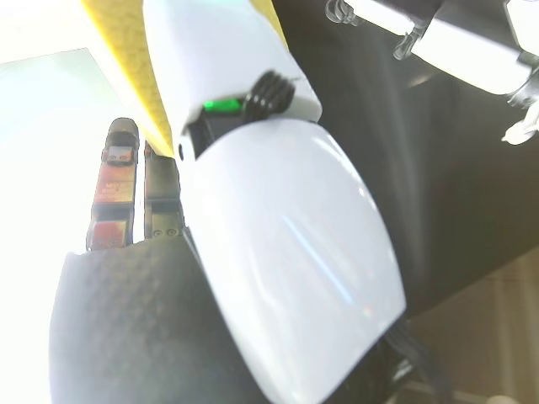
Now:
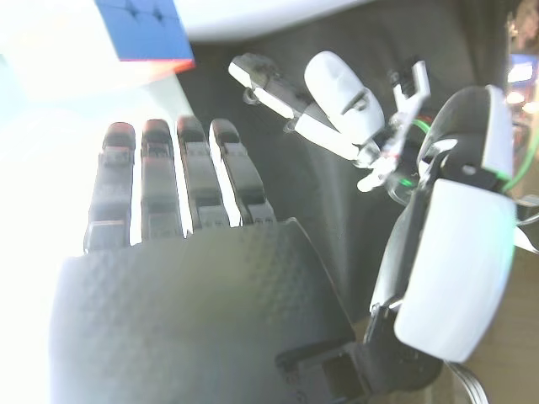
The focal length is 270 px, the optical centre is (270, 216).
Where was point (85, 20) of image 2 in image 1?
out of view
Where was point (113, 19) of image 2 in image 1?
out of view
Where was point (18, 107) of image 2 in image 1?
[28, 104]
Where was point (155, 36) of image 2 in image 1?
out of view
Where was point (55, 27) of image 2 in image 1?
out of view
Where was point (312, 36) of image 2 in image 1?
out of view
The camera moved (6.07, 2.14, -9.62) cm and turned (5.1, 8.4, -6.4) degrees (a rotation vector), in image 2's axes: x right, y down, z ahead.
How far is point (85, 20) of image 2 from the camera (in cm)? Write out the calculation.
In image 1: out of view, so can't triangulate
Estimated depth ≈ 16.4 cm
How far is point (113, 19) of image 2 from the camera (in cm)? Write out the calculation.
In image 1: out of view, so can't triangulate
Estimated depth ≈ 16.9 cm
